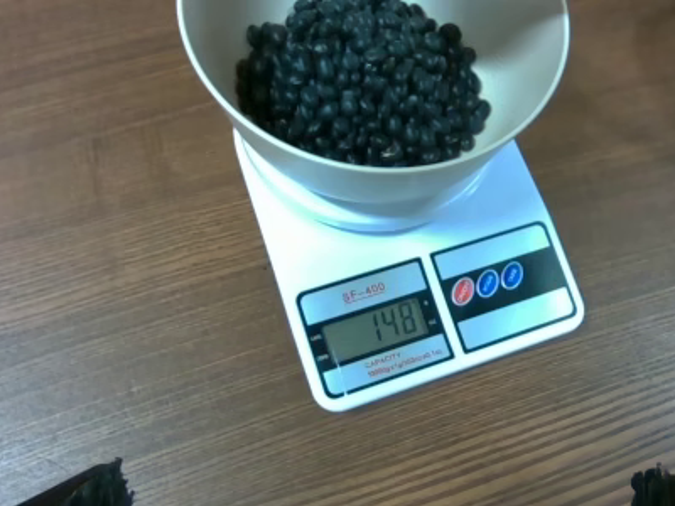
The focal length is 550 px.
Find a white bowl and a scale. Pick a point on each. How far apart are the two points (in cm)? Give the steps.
White bowl: at (517, 31), depth ≈ 27.5 cm
Scale: at (426, 287), depth ≈ 28.6 cm
Offset across the image ≈ 13.7 cm
Depth offset = 28.6 − 27.5 = 1.1 cm
Total distance = √(offset across the image² + depth offset²) = √(13.7² + 1.1²) = 13.7 cm
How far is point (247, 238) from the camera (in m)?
0.304
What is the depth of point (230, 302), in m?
0.293
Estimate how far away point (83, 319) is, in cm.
28.3
